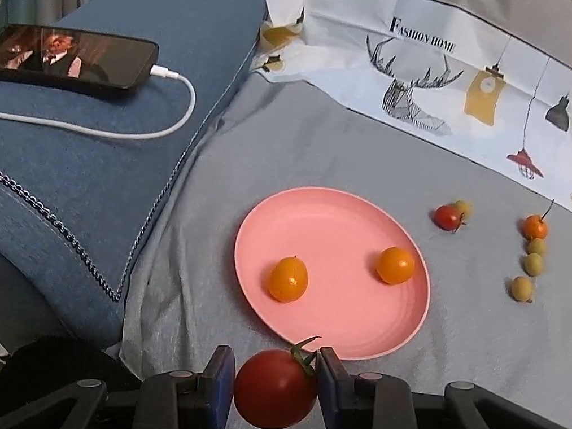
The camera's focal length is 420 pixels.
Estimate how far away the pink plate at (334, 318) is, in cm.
41.4
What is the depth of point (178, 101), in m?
0.34
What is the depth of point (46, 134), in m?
0.25
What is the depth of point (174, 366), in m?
0.32
